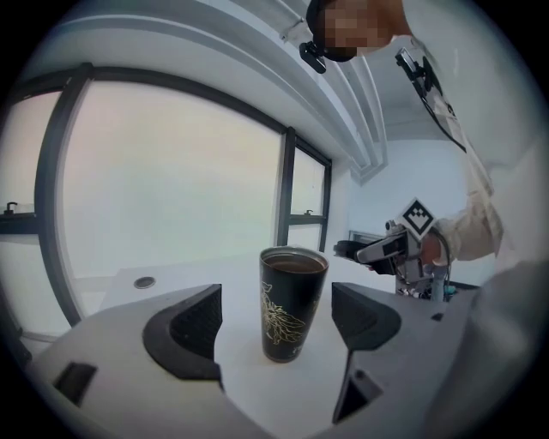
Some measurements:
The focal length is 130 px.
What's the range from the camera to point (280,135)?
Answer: About 1.141 m.
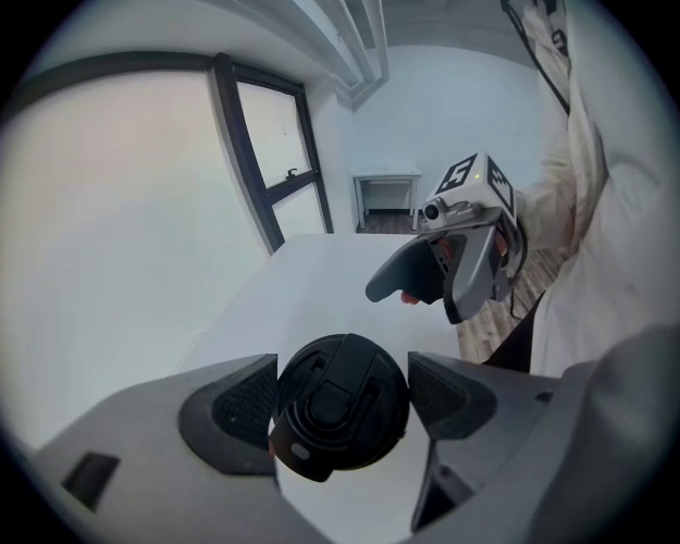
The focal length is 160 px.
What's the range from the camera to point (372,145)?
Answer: About 1.986 m.
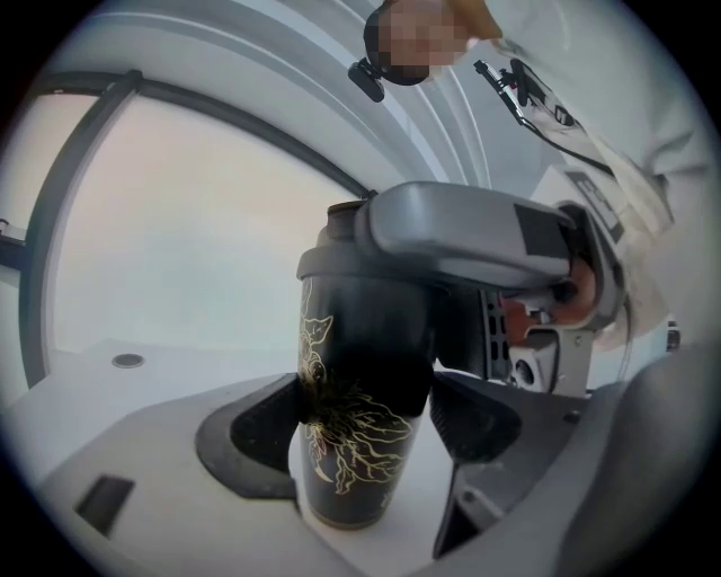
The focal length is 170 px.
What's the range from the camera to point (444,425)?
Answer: About 0.083 m.
